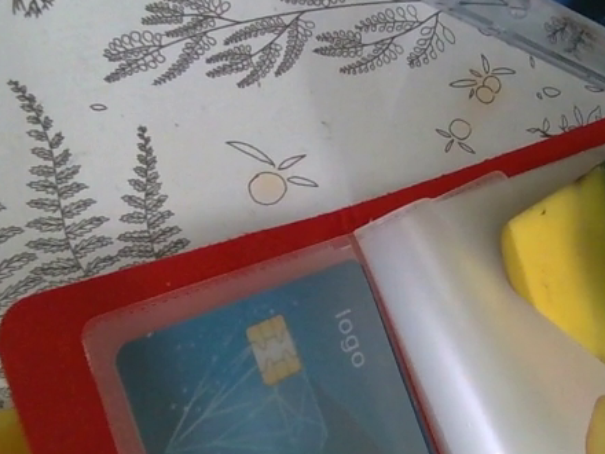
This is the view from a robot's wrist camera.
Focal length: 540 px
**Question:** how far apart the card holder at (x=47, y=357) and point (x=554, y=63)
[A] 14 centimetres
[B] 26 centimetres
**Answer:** [A]

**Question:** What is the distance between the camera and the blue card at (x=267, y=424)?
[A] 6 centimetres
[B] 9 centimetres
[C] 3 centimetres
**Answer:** [B]

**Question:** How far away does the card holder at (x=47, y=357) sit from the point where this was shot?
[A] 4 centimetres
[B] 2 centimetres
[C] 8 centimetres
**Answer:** [C]

